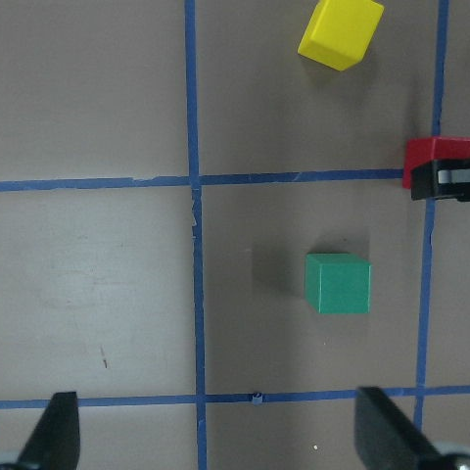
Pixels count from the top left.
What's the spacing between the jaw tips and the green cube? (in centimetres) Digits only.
29.9
